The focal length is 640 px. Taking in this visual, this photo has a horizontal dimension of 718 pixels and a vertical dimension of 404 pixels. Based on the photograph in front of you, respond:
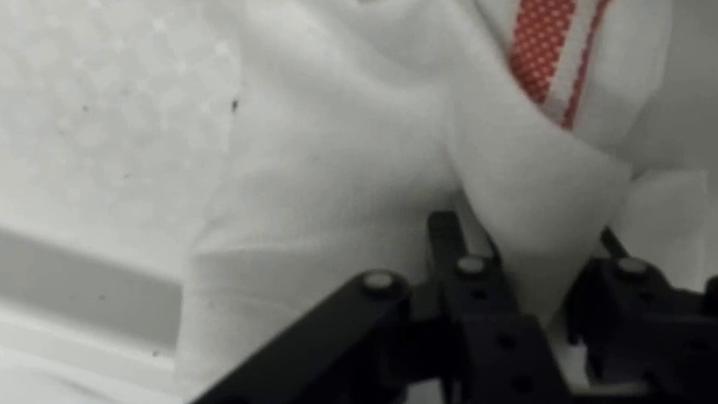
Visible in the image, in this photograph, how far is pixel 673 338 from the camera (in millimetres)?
99

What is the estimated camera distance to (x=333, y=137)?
0.156 metres

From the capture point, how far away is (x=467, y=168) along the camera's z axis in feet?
0.480

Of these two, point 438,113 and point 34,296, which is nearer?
point 438,113

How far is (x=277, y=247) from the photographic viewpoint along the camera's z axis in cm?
16.6

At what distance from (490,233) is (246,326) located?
2.73 inches

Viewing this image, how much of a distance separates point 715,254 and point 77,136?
0.185m

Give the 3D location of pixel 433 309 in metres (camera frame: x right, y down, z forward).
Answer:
(0.014, 0.020, 0.123)

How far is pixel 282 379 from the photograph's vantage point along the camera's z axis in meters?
0.096

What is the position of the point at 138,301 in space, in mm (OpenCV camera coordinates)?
(-65, 29, 195)

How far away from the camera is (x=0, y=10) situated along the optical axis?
0.168 meters

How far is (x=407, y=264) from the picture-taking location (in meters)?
0.163

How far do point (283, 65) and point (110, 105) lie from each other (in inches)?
2.07

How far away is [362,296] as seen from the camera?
0.382 feet

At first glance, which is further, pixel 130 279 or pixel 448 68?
pixel 130 279

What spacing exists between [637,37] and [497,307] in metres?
0.077

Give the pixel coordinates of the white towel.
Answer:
[373, 79]

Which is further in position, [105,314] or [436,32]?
[105,314]
